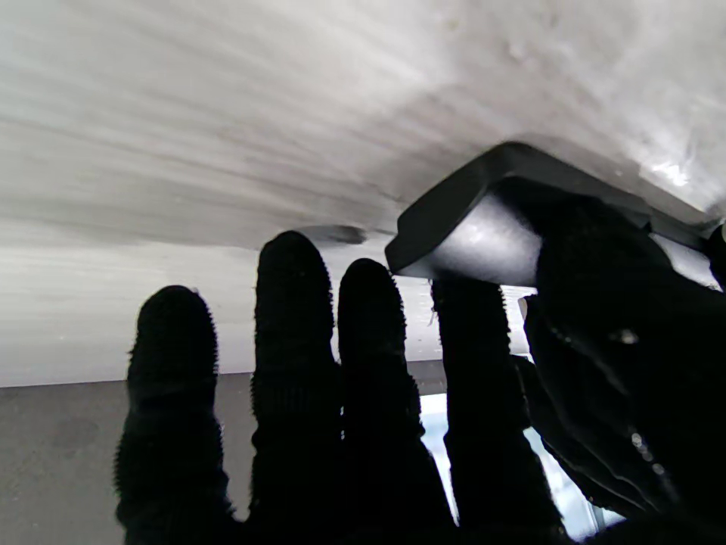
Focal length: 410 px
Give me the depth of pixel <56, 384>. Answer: ~347 mm.
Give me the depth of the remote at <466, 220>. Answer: ~77 mm.
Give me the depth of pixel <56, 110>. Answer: ~58 mm.
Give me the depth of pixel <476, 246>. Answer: ~84 mm.
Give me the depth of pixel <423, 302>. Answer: ~202 mm.
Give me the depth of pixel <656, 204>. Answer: ~110 mm.
